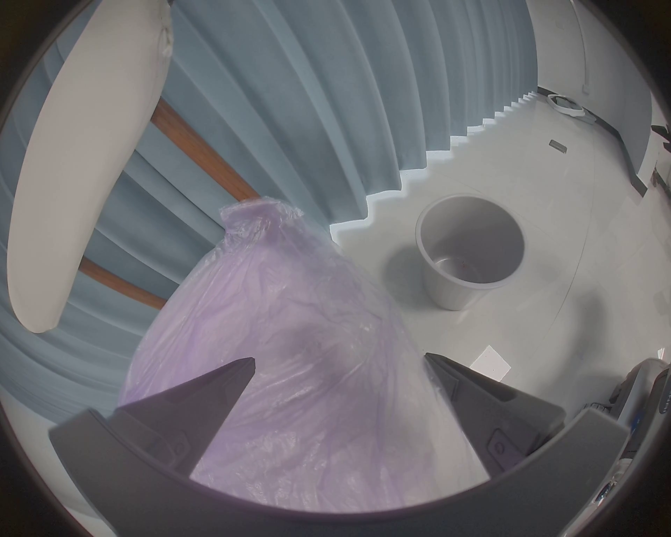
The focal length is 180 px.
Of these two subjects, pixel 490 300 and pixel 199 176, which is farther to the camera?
pixel 490 300

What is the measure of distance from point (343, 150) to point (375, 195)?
1.029 feet

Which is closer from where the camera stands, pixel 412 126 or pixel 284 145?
pixel 284 145

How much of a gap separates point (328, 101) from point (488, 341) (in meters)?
0.823

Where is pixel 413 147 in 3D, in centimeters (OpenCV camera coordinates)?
(31.4, -49.2, 61.4)

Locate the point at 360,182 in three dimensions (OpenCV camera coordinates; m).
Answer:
(0.091, -0.319, 0.629)

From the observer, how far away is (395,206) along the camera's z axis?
0.699 metres

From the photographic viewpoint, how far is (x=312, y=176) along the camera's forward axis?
21.64 inches

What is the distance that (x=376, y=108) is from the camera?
425 mm

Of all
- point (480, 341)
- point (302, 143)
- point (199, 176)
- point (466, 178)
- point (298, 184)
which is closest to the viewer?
point (199, 176)

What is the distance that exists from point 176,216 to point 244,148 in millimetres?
224

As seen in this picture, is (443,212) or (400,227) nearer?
(443,212)

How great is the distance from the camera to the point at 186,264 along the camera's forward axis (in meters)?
0.436

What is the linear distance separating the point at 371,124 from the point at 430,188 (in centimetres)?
36.7

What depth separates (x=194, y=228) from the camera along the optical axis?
1.214 feet

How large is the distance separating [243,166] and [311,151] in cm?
20.0

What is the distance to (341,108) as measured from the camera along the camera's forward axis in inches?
17.44

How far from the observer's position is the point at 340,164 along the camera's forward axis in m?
0.500

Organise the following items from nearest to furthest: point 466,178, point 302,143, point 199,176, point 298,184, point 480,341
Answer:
point 199,176
point 480,341
point 302,143
point 298,184
point 466,178

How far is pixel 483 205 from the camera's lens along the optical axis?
1.038ft

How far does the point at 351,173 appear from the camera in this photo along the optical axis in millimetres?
549

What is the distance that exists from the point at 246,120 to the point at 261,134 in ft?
0.200

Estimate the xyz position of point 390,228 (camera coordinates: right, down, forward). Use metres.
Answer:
(0.207, -0.156, 0.664)
